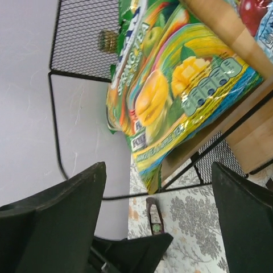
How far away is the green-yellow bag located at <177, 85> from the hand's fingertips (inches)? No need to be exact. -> About 2 inches.
